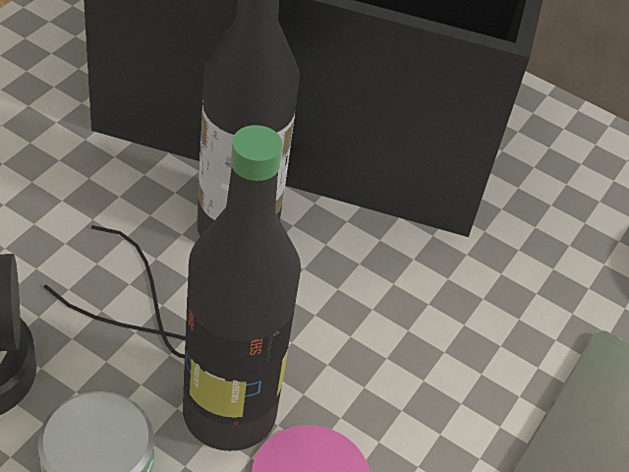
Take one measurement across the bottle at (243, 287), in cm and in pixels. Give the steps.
True size ≈ 7.3 cm
Edges: (188, 285), (297, 290)
Size in the image = √((297 - 188)² + (290 - 285)²) = 109 px
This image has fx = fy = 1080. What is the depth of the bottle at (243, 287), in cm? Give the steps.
Depth = focal length · true size / size in the image = 1080 · 7.3 / 109 = 72.3 cm
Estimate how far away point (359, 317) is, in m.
0.946
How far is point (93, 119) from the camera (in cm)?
104.4
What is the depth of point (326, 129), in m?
0.971
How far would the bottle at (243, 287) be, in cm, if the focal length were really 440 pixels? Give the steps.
Depth = focal length · true size / size in the image = 440 · 7.3 / 109 = 29.5 cm
